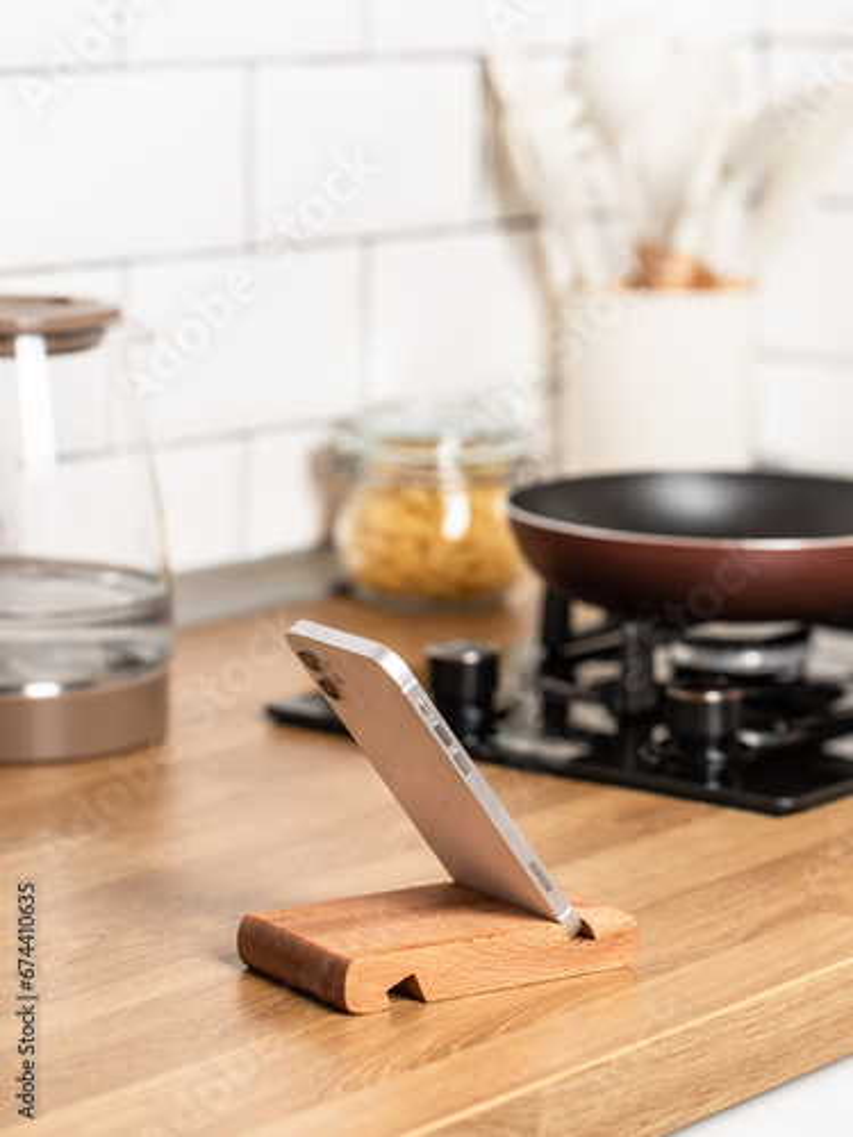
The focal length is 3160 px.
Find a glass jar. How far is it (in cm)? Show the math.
Pixel: (428, 505)
Edge pixels: (426, 608), (428, 408)
Size in the image = √((428 - 426)² + (608 - 408)²) = 200 px
True size ≈ 10.4 cm
Distance from the camera = focal length · true size / size in the image = 3160 · 10.4 / 200 = 164.3 cm
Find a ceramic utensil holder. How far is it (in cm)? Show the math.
Pixel: (656, 380)
Edge pixels: (558, 421), (751, 339)
Size in the image = √((751 - 558)² + (421 - 339)²) = 210 px
True size ≈ 11.7 cm
Distance from the camera = focal length · true size / size in the image = 3160 · 11.7 / 210 = 176.1 cm
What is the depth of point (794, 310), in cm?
191.1
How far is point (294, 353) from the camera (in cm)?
166.5
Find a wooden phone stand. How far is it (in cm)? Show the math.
Pixel: (428, 944)
Edge pixels: (237, 949), (633, 940)
Size in the image = √((633 - 237)² + (949 - 940)²) = 396 px
True size ≈ 14.2 cm
Distance from the camera = focal length · true size / size in the image = 3160 · 14.2 / 396 = 113.3 cm
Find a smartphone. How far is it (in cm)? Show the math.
Pixel: (428, 769)
Edge pixels: (308, 621), (572, 935)
Size in the image = √((572 - 308)² + (935 - 621)²) = 410 px
True size ≈ 14.7 cm
Distance from the camera = focal length · true size / size in the image = 3160 · 14.7 / 410 = 113.3 cm
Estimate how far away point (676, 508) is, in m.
1.554
